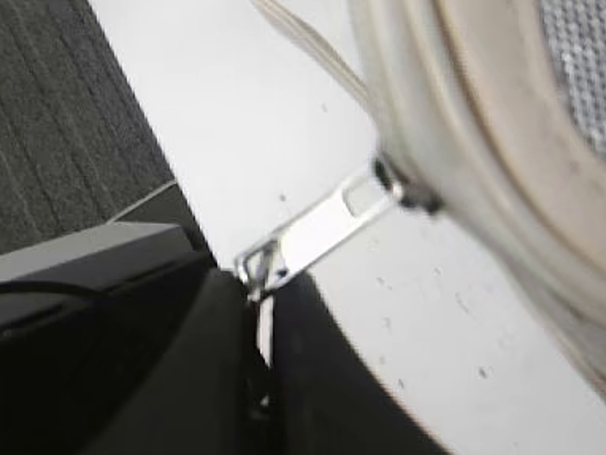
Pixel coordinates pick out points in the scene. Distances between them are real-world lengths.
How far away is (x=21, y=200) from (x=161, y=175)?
239 millimetres

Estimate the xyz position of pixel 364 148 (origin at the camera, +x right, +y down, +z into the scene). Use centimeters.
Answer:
(2.0, -2.6, 25.6)

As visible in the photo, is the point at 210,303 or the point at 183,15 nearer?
the point at 210,303

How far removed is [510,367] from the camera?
0.241 m

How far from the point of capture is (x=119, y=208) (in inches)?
43.73

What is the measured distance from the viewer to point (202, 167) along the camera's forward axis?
0.274 m

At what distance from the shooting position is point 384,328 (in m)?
0.253

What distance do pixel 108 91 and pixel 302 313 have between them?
1.086 m

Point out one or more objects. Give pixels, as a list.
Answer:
- zipper track [476, 164]

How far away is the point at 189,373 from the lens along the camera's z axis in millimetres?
89

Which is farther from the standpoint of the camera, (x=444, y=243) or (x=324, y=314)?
(x=444, y=243)

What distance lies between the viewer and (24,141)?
1.168m

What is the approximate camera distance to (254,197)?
268mm

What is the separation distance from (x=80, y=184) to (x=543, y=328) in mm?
987

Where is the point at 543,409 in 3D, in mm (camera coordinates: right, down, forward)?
(70, 53, 238)

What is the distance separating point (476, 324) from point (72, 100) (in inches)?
39.77

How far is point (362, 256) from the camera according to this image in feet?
0.838

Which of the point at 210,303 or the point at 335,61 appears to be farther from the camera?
the point at 335,61
